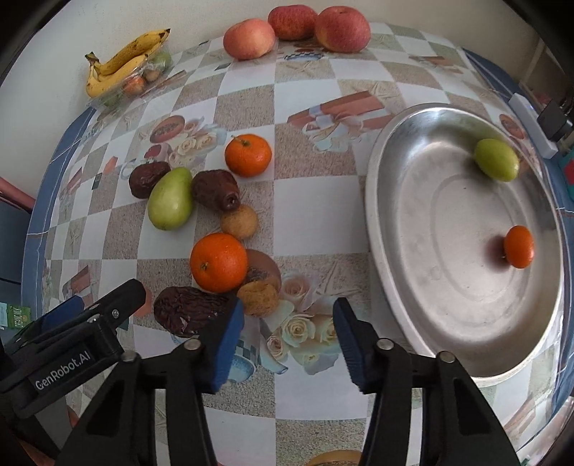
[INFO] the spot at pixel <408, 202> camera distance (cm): 14.5
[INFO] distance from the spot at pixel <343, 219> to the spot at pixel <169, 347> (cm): 17.0
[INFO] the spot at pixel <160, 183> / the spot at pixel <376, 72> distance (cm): 25.1
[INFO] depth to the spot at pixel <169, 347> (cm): 14.8
